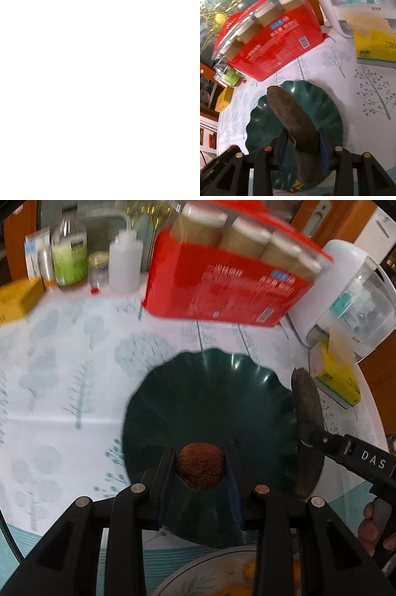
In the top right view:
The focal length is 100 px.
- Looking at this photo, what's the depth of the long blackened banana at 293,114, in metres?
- Approximately 0.107 m.
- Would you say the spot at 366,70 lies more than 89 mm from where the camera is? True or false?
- True.
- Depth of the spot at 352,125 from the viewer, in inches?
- Approximately 5.8 in.
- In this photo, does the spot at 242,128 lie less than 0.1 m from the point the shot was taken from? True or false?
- False.
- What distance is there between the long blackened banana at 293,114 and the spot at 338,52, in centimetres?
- Approximately 22.0 cm.
